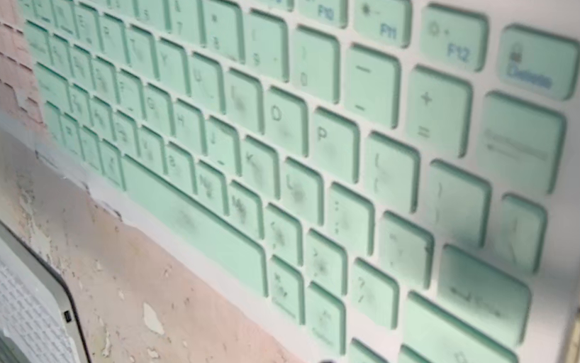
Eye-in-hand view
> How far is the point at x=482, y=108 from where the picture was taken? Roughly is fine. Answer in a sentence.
The distance from the camera to the point at x=482, y=108 is 8 cm.
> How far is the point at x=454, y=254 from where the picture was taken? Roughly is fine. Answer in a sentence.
The distance from the camera to the point at x=454, y=254 is 9 cm.
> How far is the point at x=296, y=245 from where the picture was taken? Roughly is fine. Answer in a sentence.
The distance from the camera to the point at x=296, y=245 is 14 cm.
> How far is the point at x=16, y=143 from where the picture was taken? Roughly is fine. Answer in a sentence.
The distance from the camera to the point at x=16, y=143 is 36 cm.
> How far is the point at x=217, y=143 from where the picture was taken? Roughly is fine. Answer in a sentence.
The distance from the camera to the point at x=217, y=143 is 15 cm.
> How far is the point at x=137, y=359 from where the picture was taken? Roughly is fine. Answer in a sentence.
The distance from the camera to the point at x=137, y=359 is 33 cm.
